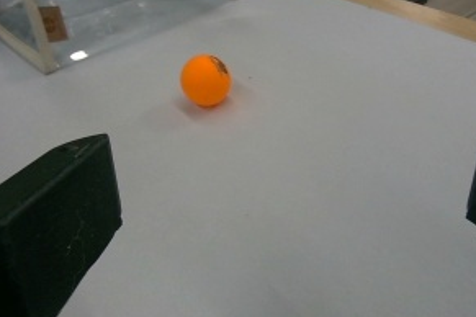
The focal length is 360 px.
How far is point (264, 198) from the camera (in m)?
0.23
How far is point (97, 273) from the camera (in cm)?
19.1
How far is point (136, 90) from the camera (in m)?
0.32
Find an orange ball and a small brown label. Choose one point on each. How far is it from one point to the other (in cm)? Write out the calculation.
Orange ball: pixel (206, 77), depth ≈ 27.1 cm
Small brown label: pixel (53, 18), depth ≈ 32.6 cm
Difference across the image ≈ 16.6 cm
Depth difference = 32.6 - 27.1 = 5.5 cm
Total distance = √(difference across the image² + depth difference²) = √(16.6² + 5.5²) = 17.5 cm
